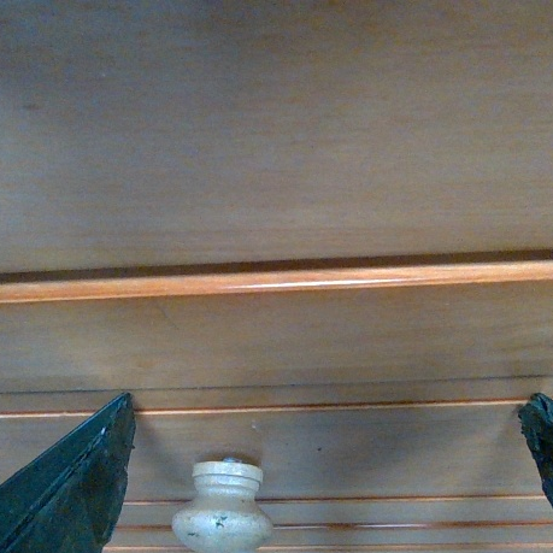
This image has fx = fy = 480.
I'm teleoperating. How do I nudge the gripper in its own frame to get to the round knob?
2.2 cm to the left, 3.0 cm down and 0.4 cm back from the fingertips.
